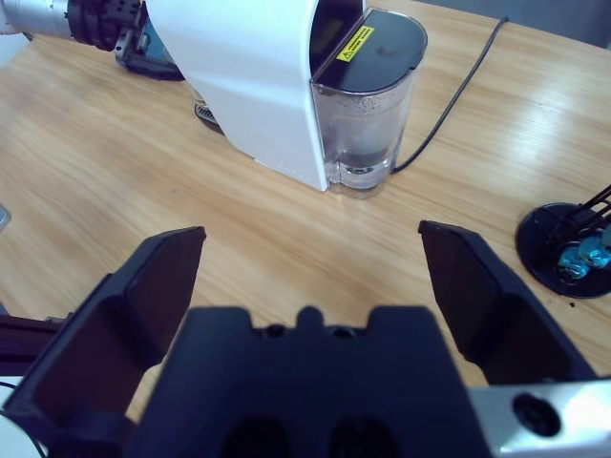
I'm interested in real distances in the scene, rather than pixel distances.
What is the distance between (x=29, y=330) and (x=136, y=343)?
299 mm

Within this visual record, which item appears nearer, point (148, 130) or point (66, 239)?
point (66, 239)

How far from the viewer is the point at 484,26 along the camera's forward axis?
0.455 m

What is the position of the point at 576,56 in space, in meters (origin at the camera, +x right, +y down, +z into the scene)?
(0.396, -0.279, 0.407)

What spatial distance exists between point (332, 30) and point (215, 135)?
270 millimetres

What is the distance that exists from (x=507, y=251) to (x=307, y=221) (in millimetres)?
236

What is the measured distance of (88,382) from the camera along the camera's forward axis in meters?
0.064

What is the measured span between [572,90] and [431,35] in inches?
8.87

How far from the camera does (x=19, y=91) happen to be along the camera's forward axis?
0.602m

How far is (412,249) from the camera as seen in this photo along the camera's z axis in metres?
0.338

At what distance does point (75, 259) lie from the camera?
407 mm

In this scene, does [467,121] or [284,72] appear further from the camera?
[467,121]

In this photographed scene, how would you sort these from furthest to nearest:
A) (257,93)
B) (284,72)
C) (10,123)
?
1. (10,123)
2. (257,93)
3. (284,72)

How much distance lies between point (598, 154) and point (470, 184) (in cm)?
16.6

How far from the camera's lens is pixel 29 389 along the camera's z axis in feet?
0.166

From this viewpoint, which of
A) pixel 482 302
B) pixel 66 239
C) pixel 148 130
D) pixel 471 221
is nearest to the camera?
pixel 482 302

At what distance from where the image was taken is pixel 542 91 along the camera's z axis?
15.45 inches

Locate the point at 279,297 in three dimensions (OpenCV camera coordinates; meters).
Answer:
(-0.040, 0.066, 0.340)

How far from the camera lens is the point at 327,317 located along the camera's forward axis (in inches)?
12.71

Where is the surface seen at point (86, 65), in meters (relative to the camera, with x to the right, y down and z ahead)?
(-0.483, -0.378, 0.589)

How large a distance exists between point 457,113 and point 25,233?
68.7 centimetres

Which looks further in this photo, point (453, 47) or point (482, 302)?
point (453, 47)

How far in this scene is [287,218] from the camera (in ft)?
1.242
